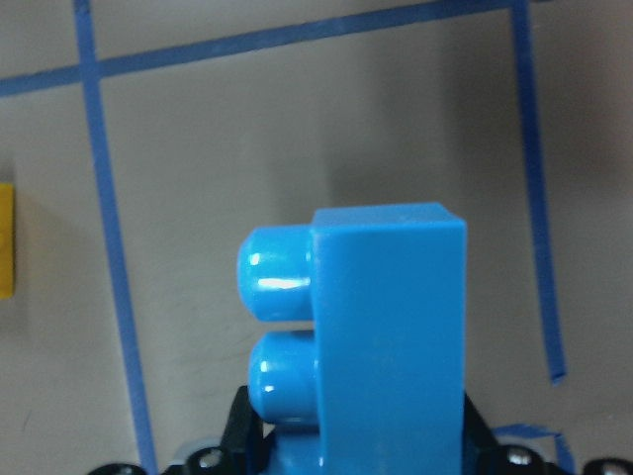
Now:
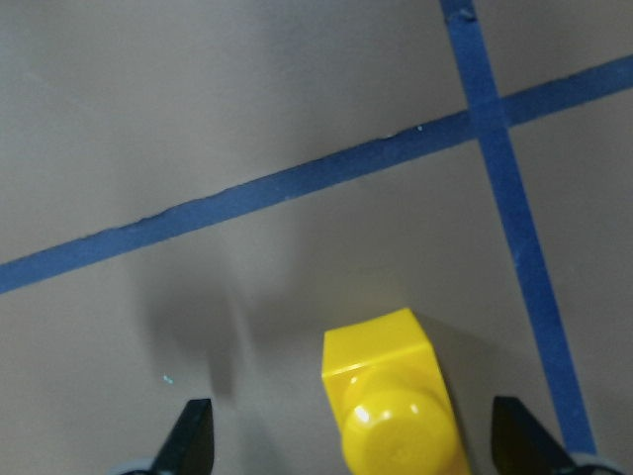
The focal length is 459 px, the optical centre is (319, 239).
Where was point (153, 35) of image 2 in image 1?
out of view
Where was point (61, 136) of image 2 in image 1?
out of view
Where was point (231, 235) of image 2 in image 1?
out of view
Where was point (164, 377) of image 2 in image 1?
out of view
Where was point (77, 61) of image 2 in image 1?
out of view
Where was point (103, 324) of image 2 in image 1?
out of view
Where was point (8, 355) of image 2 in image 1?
out of view
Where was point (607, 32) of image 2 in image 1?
out of view
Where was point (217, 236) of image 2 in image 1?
out of view
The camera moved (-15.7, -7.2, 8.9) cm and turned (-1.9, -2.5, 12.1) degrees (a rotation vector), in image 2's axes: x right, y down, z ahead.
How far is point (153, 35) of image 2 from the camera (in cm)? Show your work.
In image 1: out of view, so can't triangulate
Depth ≈ 15.4 cm
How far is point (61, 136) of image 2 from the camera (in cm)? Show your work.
In image 1: out of view, so can't triangulate
Depth ≈ 15.9 cm
